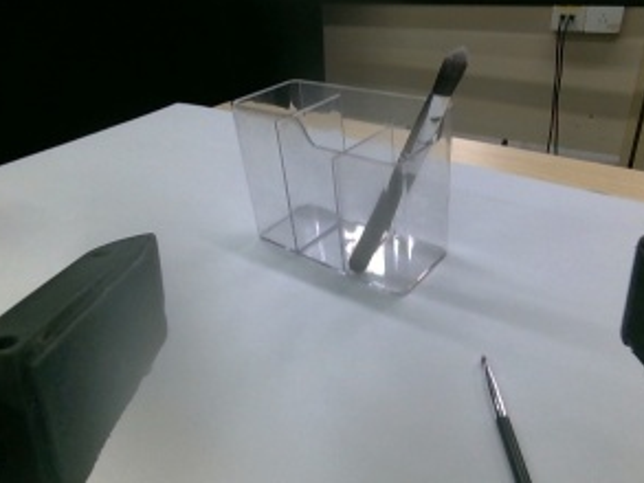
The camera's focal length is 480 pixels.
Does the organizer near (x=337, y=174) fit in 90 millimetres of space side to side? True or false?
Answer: false
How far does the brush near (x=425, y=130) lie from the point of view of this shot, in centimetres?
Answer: 25 centimetres
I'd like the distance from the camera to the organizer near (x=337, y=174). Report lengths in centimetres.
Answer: 26 centimetres
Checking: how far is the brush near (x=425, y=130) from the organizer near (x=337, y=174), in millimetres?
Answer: 53 millimetres
